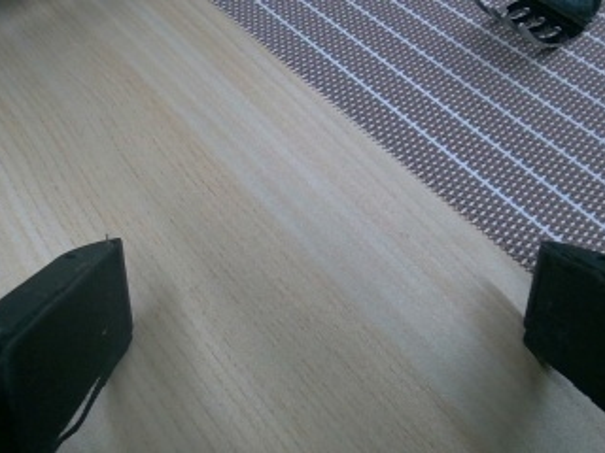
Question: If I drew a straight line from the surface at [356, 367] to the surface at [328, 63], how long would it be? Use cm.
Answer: Approx. 9.5 centimetres

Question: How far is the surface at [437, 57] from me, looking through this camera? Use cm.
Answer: Approx. 13.7 centimetres

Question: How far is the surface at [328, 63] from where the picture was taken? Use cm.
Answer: Approx. 13.4 centimetres

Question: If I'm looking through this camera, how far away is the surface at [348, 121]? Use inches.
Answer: Approx. 4.9 inches

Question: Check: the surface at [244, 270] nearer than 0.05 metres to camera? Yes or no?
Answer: No

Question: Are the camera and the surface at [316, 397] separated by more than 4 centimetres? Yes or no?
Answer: Yes

